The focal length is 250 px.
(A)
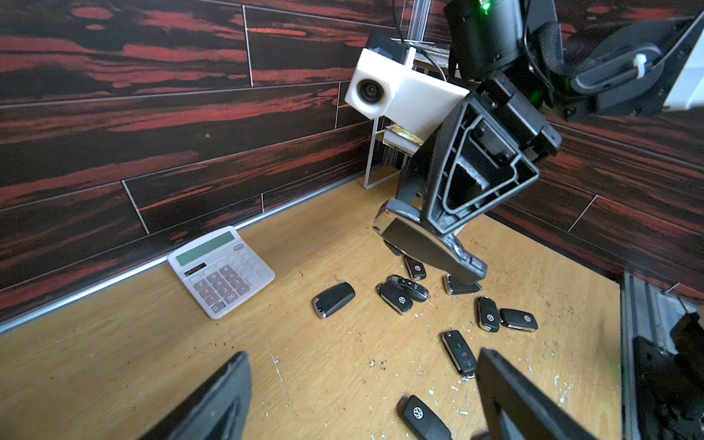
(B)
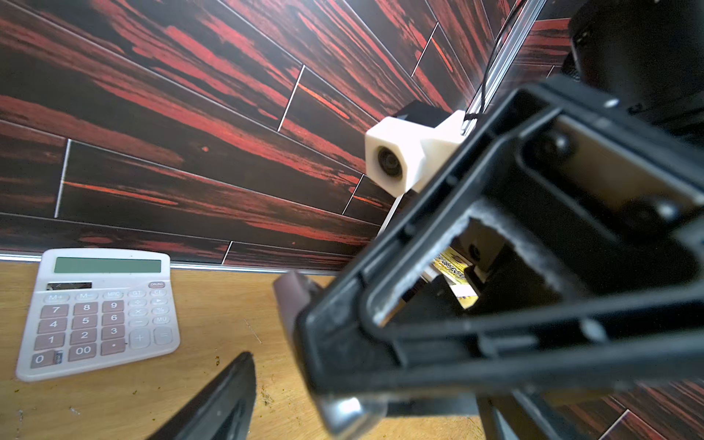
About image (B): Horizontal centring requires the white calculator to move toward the right.
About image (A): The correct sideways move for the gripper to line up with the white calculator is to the left.
